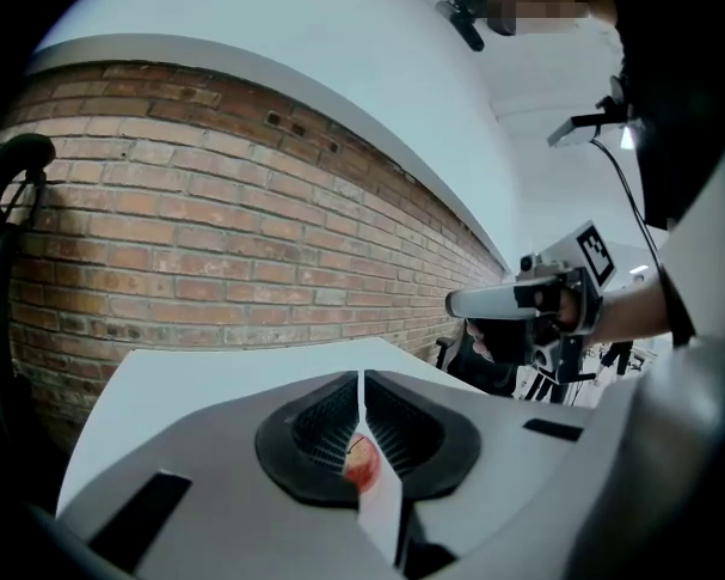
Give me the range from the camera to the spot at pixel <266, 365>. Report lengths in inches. 15.3 in.
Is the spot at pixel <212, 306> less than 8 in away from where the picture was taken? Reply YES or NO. NO.
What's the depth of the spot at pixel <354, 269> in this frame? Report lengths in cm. 59.5 cm.
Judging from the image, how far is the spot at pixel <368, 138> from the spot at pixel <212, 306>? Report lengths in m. 0.636 m.
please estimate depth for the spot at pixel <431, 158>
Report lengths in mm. 542 mm.
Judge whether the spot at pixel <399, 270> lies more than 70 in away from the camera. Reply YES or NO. NO.
